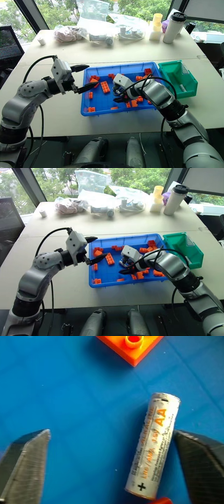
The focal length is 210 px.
I want the one farther from the camera, the battery seen at (153,446) or the surface at (14,493).
Answer:
the battery seen at (153,446)
How far into the scene is the surface at (183,467), counting from the camera, in m?
Answer:
0.09 meters
From this vantage point, how far off is the surface at (110,430), in m?
Answer:
0.11 meters
